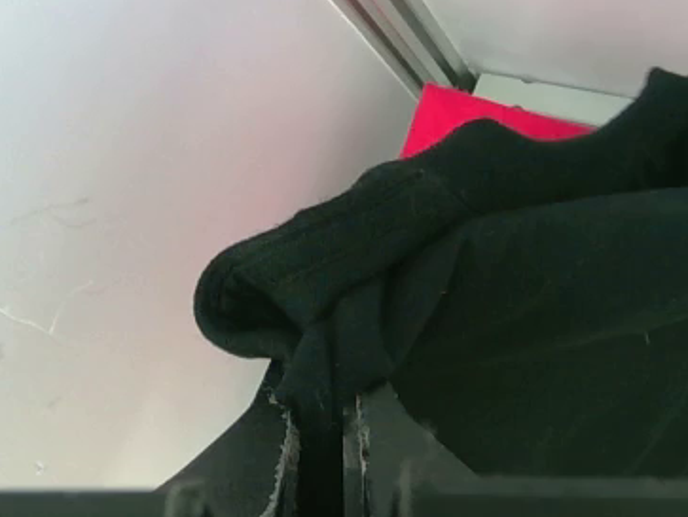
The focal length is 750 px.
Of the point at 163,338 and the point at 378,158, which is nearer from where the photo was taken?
the point at 163,338

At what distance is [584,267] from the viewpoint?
0.164 m

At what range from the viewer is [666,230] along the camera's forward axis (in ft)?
0.549

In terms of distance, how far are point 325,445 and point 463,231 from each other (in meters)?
0.064

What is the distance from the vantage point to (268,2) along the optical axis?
1.268 ft

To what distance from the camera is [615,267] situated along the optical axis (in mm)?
166

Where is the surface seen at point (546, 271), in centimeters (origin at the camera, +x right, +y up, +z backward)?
(4.4, -0.3, -16.1)

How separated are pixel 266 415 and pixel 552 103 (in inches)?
16.58

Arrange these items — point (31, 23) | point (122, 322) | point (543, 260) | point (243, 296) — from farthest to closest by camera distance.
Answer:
point (122, 322) → point (31, 23) → point (543, 260) → point (243, 296)

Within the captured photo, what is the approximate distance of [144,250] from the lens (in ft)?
1.206

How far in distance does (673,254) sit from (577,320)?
0.027 metres

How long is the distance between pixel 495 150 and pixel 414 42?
32.1cm

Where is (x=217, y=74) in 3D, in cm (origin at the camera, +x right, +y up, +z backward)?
(-6.3, 9.1, -37.2)

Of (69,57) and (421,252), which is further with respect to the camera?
(69,57)

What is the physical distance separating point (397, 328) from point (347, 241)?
19 mm

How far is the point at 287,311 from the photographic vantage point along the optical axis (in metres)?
0.135

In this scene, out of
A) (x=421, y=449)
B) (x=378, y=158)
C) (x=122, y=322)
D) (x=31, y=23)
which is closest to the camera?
(x=421, y=449)

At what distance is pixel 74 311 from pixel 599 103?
1.090 feet

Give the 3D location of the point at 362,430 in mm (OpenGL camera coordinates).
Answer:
(3, -23, -101)

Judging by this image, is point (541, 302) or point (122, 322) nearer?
point (541, 302)

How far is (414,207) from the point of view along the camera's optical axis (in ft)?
0.494

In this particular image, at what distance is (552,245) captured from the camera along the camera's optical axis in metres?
0.160

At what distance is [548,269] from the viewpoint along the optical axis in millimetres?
161
